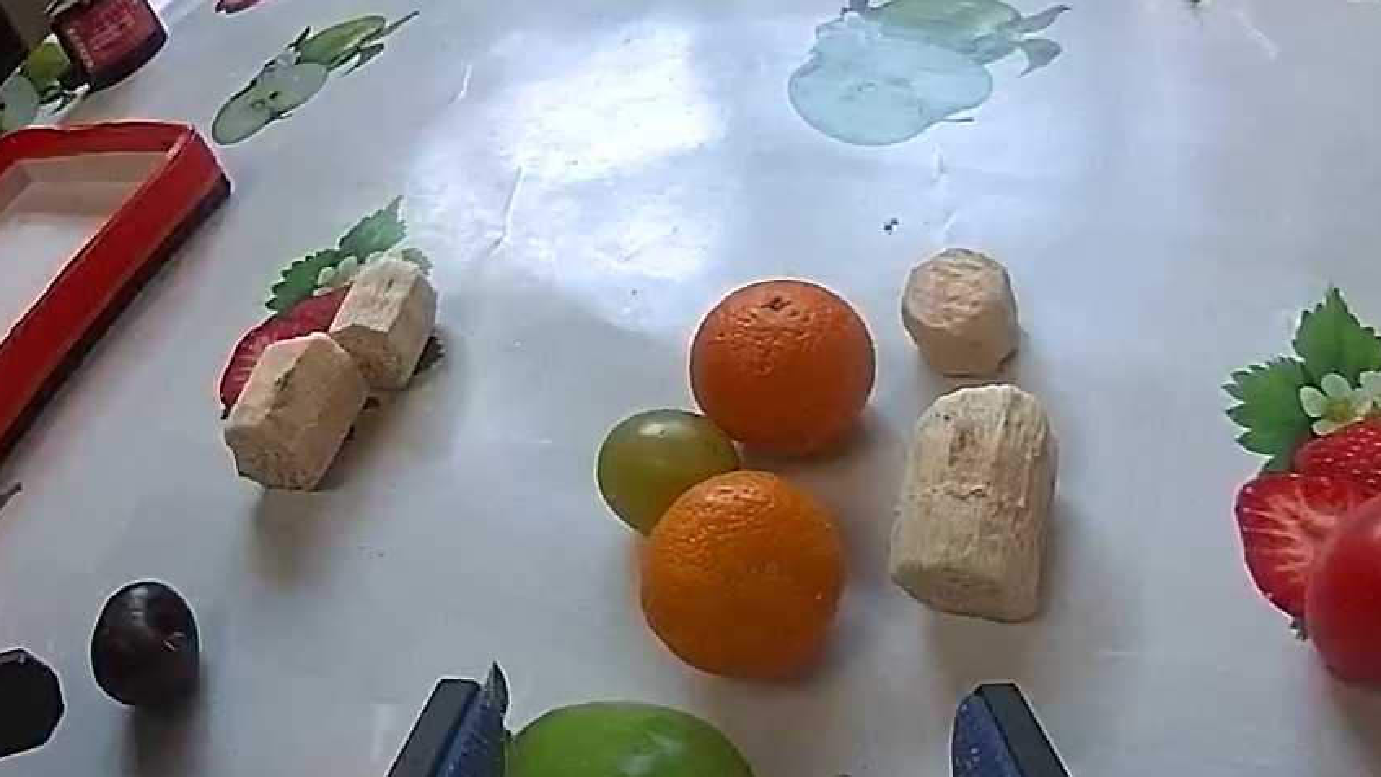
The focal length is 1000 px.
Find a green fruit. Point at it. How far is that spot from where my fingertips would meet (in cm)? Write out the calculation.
Where the fingertips would meet: pixel (729, 720), depth ≈ 12.9 cm
Green fruit: pixel (665, 460), depth ≈ 18.7 cm
Forward = object depth - fingertip depth = 18.7 - 12.9 = 5.8 cm
Right of the fingertips ≈ -1.2 cm
Down from the fingertips ≈ -3.4 cm
Distance = sqrt(forward^2 + right^2 + down^2) = sqrt(5.8^2 + (-1.2)^2 + (-3.4)^2) = 6.8 cm
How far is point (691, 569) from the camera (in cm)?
16.3
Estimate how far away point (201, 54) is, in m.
0.45
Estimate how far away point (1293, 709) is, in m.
0.15
